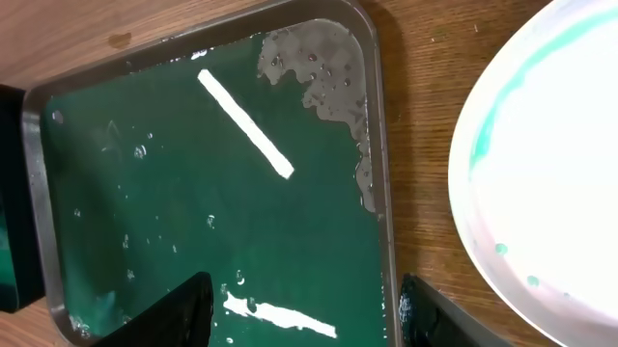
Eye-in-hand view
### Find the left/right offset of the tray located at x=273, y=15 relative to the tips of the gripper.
2.3cm left

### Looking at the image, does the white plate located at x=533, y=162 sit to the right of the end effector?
Yes

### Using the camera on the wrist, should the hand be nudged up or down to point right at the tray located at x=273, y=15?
Up

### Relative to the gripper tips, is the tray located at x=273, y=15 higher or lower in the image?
Higher

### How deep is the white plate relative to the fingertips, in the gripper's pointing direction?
8.1cm

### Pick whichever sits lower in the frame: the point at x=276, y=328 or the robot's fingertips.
The point at x=276, y=328

